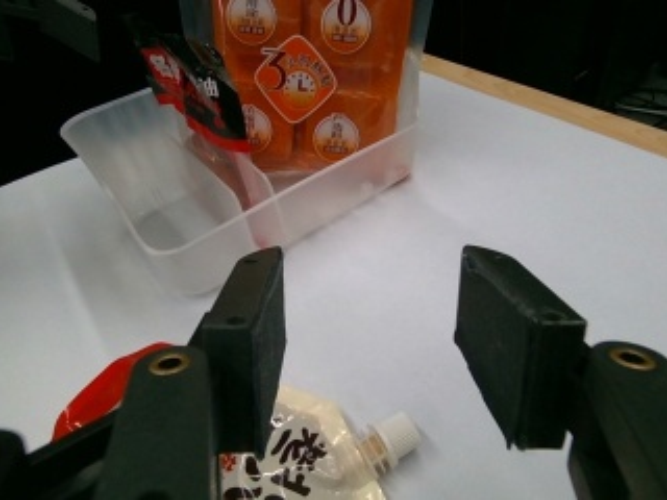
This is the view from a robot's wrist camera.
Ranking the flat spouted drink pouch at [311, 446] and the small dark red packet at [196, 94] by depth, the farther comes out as the small dark red packet.
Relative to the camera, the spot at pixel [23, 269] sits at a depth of 348 mm.
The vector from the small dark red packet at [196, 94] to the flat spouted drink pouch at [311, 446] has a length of 209 mm.
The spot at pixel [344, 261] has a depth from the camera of 313 mm.
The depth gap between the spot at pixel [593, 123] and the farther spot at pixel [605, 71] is 993 mm.
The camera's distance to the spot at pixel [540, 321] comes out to 70 mm.
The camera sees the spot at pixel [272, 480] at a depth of 203 mm.
